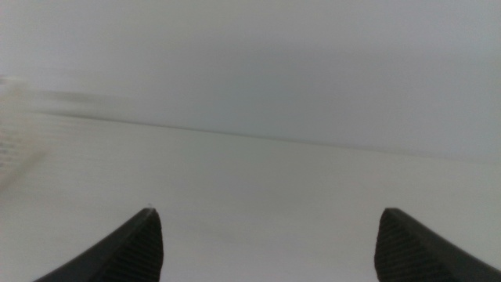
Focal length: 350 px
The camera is thirty-eight centimetres above the work surface.
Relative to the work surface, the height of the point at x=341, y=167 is zero centimetres.
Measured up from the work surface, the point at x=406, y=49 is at seventeen centimetres.
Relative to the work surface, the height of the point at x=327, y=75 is twelve centimetres.
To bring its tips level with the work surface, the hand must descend twenty-eight centimetres.
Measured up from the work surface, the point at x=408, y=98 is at nine centimetres.
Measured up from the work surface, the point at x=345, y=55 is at sixteen centimetres.
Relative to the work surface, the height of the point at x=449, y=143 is two centimetres.
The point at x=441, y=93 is eleven centimetres above the work surface.
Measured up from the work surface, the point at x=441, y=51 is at seventeen centimetres.
